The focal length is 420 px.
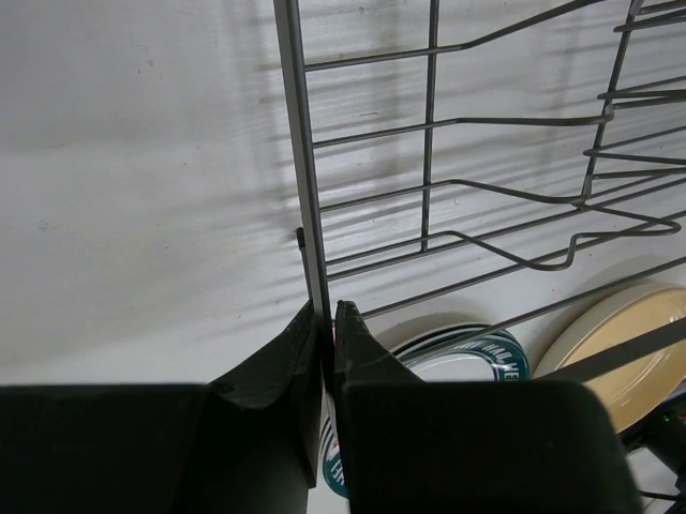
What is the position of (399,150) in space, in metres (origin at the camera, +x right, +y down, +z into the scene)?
(0.028, -0.058, 0.217)

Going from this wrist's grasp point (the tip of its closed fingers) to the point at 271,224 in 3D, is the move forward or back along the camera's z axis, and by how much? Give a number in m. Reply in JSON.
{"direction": "forward", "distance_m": 0.062}

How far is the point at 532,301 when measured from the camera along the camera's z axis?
0.34 metres

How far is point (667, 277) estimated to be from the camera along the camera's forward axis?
39.6 centimetres

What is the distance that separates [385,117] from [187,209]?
0.340 ft

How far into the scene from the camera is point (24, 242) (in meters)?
0.17

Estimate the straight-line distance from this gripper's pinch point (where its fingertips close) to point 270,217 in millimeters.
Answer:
78

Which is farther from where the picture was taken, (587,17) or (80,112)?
(587,17)

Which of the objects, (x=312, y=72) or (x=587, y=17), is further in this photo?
(x=587, y=17)

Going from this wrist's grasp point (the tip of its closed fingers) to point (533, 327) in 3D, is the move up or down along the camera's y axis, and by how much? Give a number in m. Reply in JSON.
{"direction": "down", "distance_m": 0.038}

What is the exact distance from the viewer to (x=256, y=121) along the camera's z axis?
0.599 ft

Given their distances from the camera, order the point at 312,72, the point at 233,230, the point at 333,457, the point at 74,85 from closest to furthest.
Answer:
the point at 74,85
the point at 312,72
the point at 233,230
the point at 333,457

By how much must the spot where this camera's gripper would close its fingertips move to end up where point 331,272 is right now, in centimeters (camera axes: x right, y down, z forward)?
(-0.2, -1.1, 9.2)

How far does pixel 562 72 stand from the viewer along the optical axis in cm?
23.0

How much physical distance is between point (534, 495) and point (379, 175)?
20.2cm

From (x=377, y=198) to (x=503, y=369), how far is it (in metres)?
0.19

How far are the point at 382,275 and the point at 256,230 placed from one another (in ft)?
0.28

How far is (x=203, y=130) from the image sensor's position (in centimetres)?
17.6

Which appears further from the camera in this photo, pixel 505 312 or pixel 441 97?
pixel 505 312

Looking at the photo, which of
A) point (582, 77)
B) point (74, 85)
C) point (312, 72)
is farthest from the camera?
point (582, 77)

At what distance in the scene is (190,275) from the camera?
209 millimetres

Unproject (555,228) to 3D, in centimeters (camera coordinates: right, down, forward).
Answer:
(15.1, -2.5, 29.9)

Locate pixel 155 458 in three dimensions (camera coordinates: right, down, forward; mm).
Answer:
(-14, 14, 30)

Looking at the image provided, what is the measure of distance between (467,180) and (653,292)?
238mm

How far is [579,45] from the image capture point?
0.23 metres

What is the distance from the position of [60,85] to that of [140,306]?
104 millimetres

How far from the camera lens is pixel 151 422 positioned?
3.2 cm
